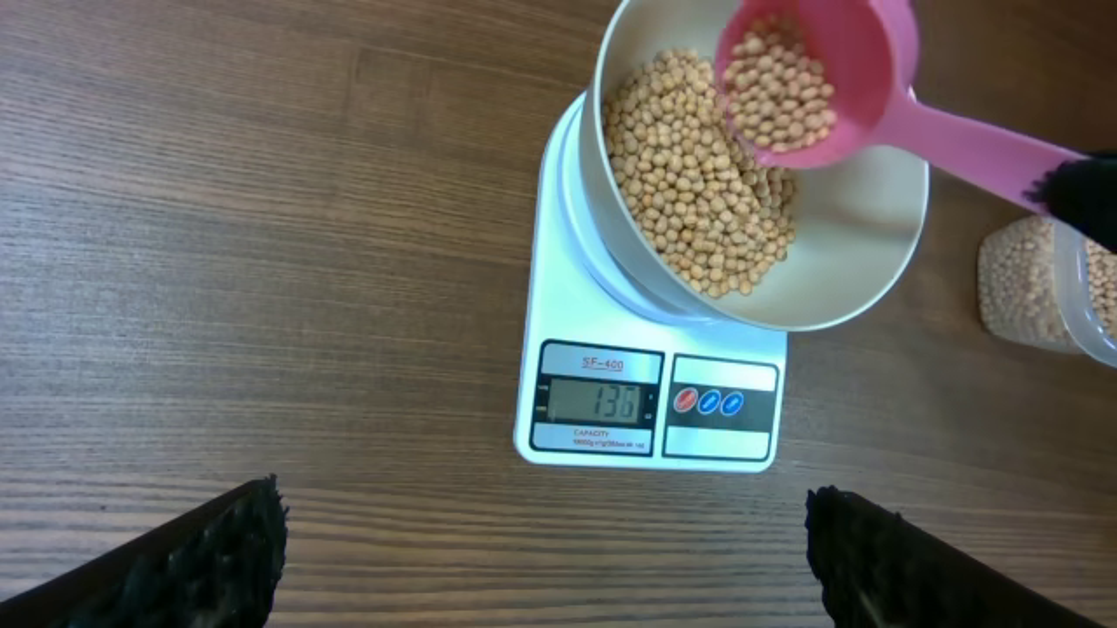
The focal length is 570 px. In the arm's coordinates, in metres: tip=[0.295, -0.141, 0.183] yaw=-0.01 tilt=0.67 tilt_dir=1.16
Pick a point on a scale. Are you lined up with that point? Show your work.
Scale: pixel (650, 377)
Going straight down, the gripper lands at: (443, 440)
Error right in the picture ~ 0.103 m
Error up in the picture ~ 0.032 m
Picture right, in the arm's axes = (cos(yaw), sin(yaw)) = (cos(-0.01), sin(-0.01)) = (1.000, -0.010)
Picture up, in the arm's axes = (-sin(yaw), cos(yaw)) = (0.010, 1.000)
Move = error right * picture right + error up * picture up = 0.103 * (1.000, -0.010) + 0.032 * (0.010, 1.000) = (0.103, 0.031) m
Goal = tip + move = (0.295, -0.141) + (0.103, 0.031) = (0.398, -0.110) m
Length of the move = sqrt(0.103**2 + 0.031**2) = 0.108 m
Lined up (within 0.02 m)? 0.108 >= 0.02, so no
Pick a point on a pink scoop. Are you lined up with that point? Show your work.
Pink scoop: pixel (859, 32)
Going straight down, the gripper lands at: (443, 440)
Error right in the picture ~ 0.124 m
Error up in the picture ~ 0.148 m
Picture right, in the arm's axes = (cos(yaw), sin(yaw)) = (cos(-0.01), sin(-0.01)) = (1.000, -0.010)
Picture up, in the arm's axes = (-sin(yaw), cos(yaw)) = (0.010, 1.000)
Move = error right * picture right + error up * picture up = 0.124 * (1.000, -0.010) + 0.148 * (0.010, 1.000) = (0.125, 0.147) m
Goal = tip + move = (0.295, -0.141) + (0.125, 0.147) = (0.420, 0.006) m
Length of the move = sqrt(0.125**2 + 0.147**2) = 0.193 m
Lined up (within 0.02 m)? 0.193 >= 0.02, so no
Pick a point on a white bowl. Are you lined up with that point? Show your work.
White bowl: pixel (859, 208)
Going straight down, the gripper lands at: (443, 440)
Error right in the picture ~ 0.196 m
Error up in the picture ~ 0.117 m
Picture right, in the arm's axes = (cos(yaw), sin(yaw)) = (cos(-0.01), sin(-0.01)) = (1.000, -0.010)
Picture up, in the arm's axes = (-sin(yaw), cos(yaw)) = (0.010, 1.000)
Move = error right * picture right + error up * picture up = 0.196 * (1.000, -0.010) + 0.117 * (0.010, 1.000) = (0.197, 0.115) m
Goal = tip + move = (0.295, -0.141) + (0.197, 0.115) = (0.492, -0.026) m
Length of the move = sqrt(0.197**2 + 0.115**2) = 0.228 m
Lined up (within 0.02 m)? 0.228 >= 0.02, so no
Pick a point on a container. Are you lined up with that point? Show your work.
Container: pixel (1041, 313)
Going straight down, the gripper lands at: (443, 440)
Error right in the picture ~ 0.363 m
Error up in the picture ~ 0.076 m
Picture right, in the arm's axes = (cos(yaw), sin(yaw)) = (cos(-0.01), sin(-0.01)) = (1.000, -0.010)
Picture up, in the arm's axes = (-sin(yaw), cos(yaw)) = (0.010, 1.000)
Move = error right * picture right + error up * picture up = 0.363 * (1.000, -0.010) + 0.076 * (0.010, 1.000) = (0.364, 0.072) m
Goal = tip + move = (0.295, -0.141) + (0.364, 0.072) = (0.659, -0.069) m
Length of the move = sqrt(0.364**2 + 0.072**2) = 0.371 m
Lined up (within 0.02 m)? 0.371 >= 0.02, so no
